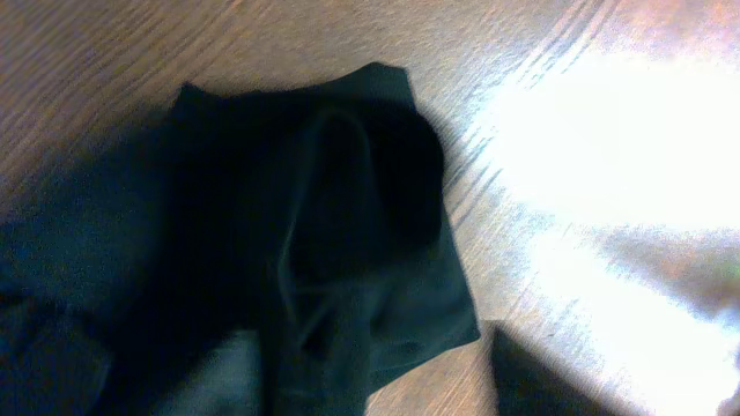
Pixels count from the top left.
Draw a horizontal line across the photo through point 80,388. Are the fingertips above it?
yes
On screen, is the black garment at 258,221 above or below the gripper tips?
above
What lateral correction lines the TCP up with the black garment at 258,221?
5.7 centimeters left
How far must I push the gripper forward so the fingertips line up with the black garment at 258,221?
~9.9 centimeters
